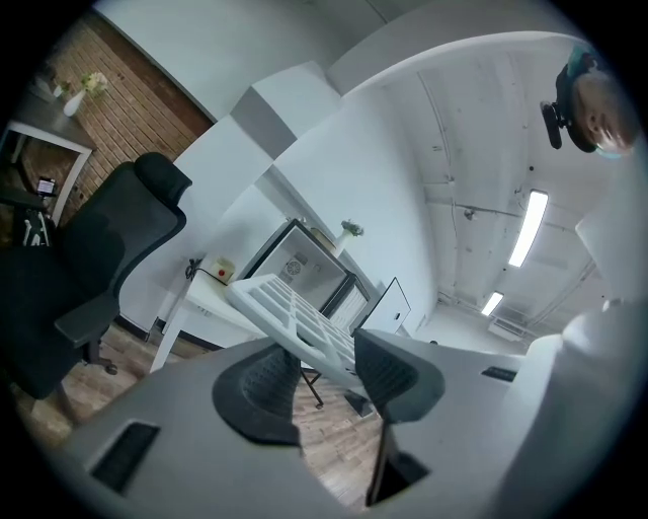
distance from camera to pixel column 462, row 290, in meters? 2.834m
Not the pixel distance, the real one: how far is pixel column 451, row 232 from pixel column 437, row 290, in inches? 83.5in
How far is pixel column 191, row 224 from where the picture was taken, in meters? 0.649m
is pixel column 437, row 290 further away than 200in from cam No
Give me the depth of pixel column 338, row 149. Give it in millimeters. 1035mm
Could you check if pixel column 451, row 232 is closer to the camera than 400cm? Yes
